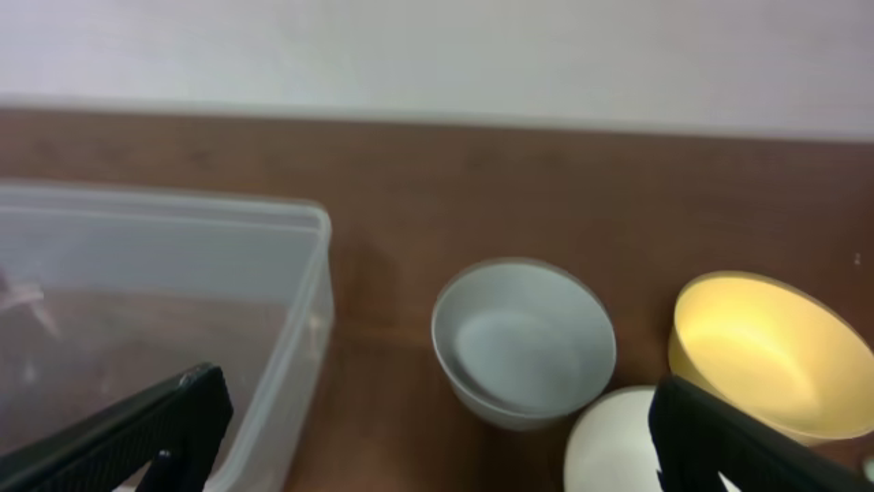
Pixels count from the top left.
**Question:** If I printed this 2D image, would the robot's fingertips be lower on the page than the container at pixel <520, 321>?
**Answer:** Yes

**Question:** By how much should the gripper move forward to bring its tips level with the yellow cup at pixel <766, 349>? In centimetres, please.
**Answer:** Around 19.6cm

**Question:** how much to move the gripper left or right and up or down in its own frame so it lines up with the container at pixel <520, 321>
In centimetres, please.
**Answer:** 6.8cm to the right; 12.9cm down

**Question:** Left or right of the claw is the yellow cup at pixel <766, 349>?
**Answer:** Right

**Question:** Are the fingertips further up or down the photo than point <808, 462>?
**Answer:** Up

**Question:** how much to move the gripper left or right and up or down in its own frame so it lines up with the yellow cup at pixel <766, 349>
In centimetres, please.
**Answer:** 24.8cm to the right; 13.7cm down

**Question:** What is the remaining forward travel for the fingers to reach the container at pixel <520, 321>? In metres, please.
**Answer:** Around 0.221m

